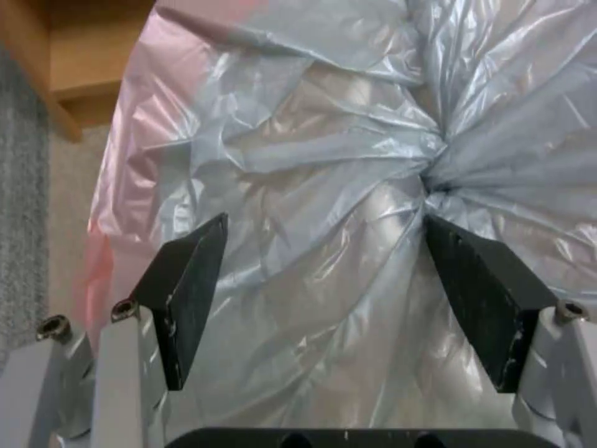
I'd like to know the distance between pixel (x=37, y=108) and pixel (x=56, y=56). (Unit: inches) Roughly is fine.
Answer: Roughly 4 inches in a straight line.
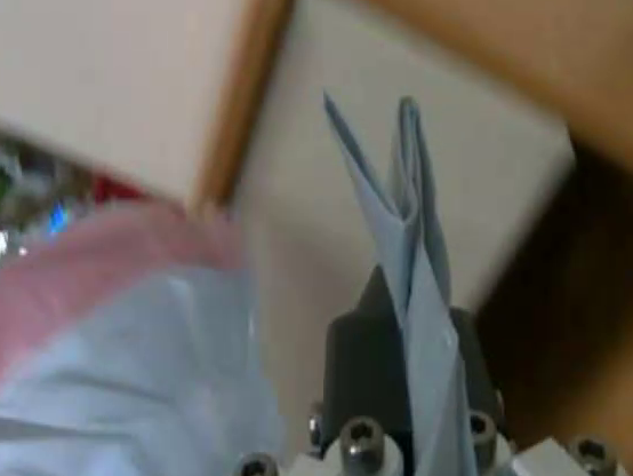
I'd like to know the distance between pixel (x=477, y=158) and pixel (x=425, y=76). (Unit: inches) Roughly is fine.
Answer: Roughly 2 inches in a straight line.
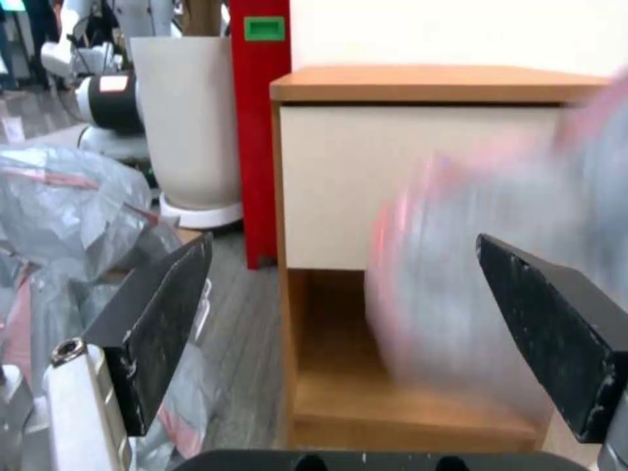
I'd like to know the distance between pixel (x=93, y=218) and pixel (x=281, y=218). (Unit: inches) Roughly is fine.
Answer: Roughly 16 inches in a straight line.
